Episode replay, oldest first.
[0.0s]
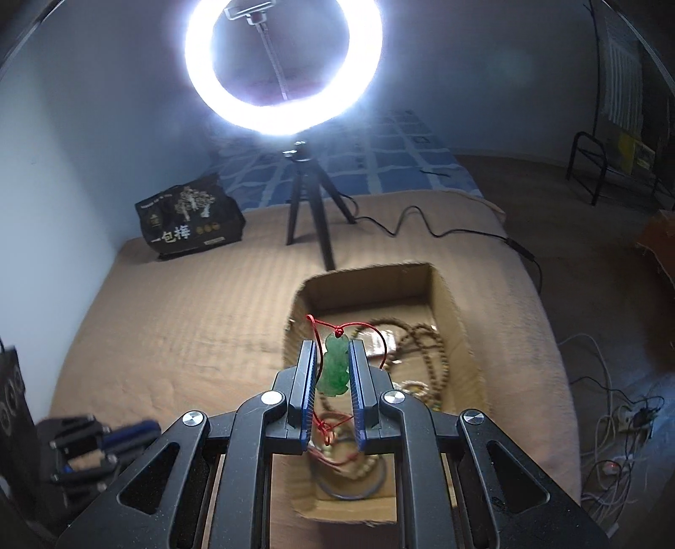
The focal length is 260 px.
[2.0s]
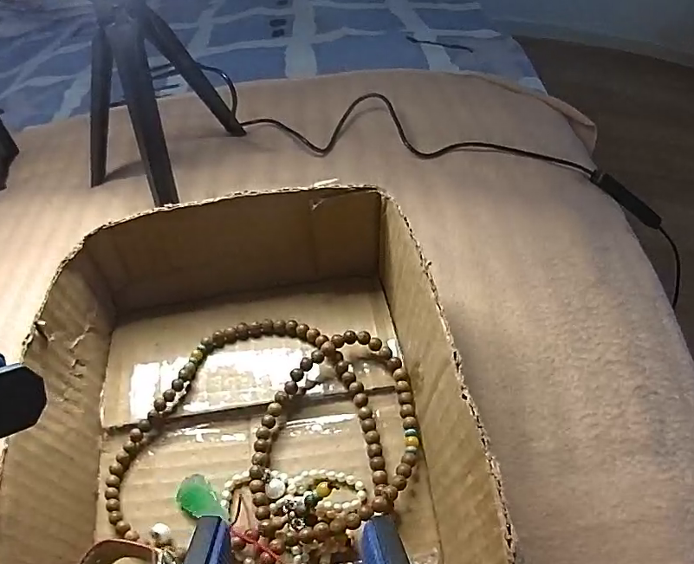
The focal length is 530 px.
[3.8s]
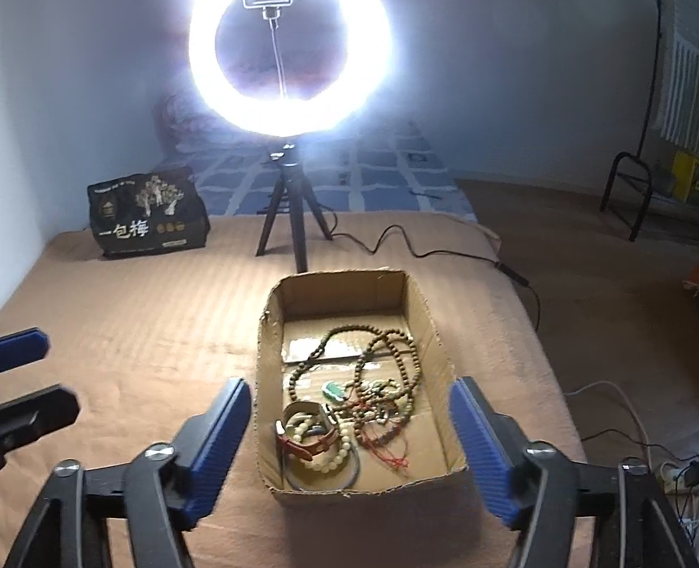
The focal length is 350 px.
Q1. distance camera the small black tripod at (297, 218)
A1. Looks like 49.3 cm.

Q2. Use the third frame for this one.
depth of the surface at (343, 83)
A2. It's about 37.8 cm away.

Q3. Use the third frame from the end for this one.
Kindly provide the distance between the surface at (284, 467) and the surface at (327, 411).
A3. About 8.1 cm apart.

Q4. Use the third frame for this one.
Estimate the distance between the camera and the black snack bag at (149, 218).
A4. Looks like 55.3 cm.

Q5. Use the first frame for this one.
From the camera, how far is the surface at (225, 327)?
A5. 36.4 cm, roughly.

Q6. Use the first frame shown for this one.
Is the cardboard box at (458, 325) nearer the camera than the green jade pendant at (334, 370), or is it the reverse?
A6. The green jade pendant is closer to the camera.

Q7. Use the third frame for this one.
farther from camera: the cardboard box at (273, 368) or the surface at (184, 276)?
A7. The surface at (184, 276).

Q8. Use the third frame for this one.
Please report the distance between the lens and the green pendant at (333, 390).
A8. Depth: 35.4 cm.

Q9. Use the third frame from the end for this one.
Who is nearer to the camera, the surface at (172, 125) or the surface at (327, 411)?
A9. It's the surface at (327, 411).

